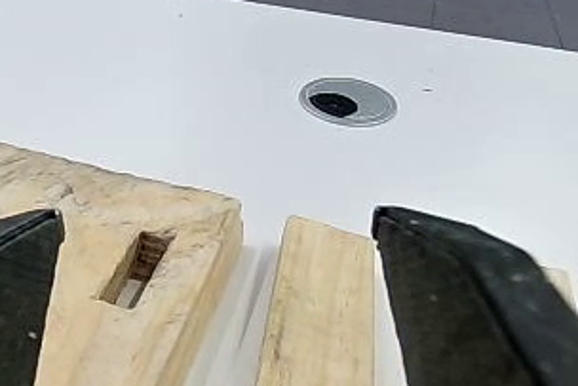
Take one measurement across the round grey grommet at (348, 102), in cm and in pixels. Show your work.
True span: about 5.8 cm
Edge pixels: (301, 102), (394, 102)
Span in pixels = 394 - 301 = 93 px
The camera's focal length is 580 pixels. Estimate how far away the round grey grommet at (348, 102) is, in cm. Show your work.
Depth = focal length * true span / span in pixels = 580 * 5.8 / 93 = 36.2 cm
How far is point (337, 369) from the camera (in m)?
0.180
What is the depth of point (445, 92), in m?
0.369
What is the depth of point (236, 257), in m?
0.239
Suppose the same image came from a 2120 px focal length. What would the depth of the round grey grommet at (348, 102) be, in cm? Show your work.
Depth = focal length * true span / span in pixels = 2120 * 5.8 / 93 = 132.2 cm
